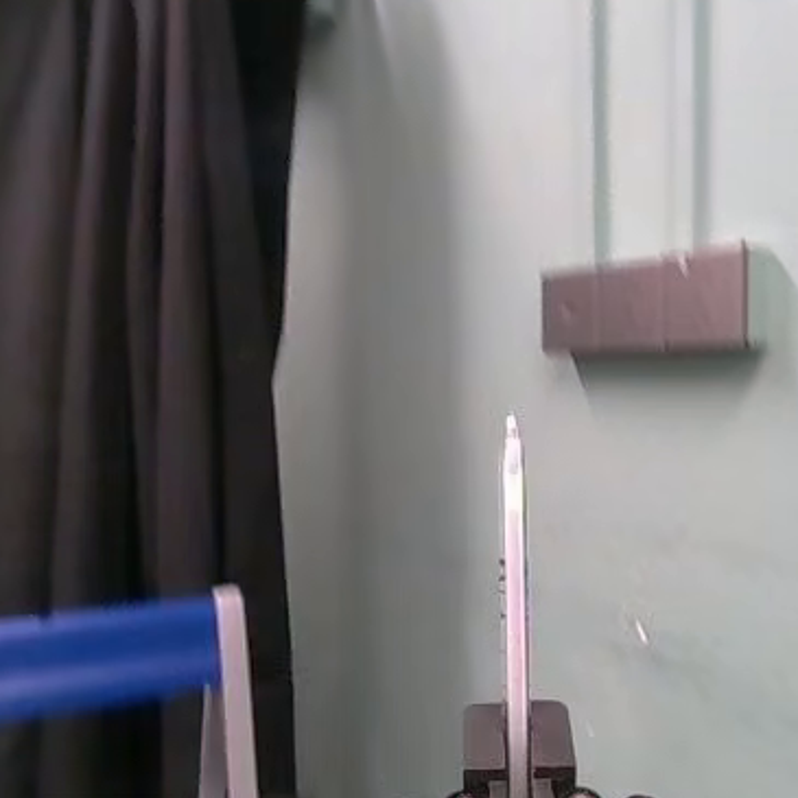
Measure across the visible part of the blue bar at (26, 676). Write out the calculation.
Actual size ≈ 7.4 cm
Endpoints: (20, 618), (32, 718)
Size in pixels = √((32 − 20)² + (718 − 618)²) = 101 px
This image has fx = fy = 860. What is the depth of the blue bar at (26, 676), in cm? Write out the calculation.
Depth = focal length × actual size / size in pixels = 860 × 7.4 / 101 = 63.0 cm
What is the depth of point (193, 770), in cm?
104.2
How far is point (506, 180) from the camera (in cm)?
105.5
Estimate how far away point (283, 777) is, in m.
1.11
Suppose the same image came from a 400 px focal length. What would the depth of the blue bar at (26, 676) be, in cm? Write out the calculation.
Depth = focal length × actual size / size in pixels = 400 × 7.4 / 101 = 29.3 cm
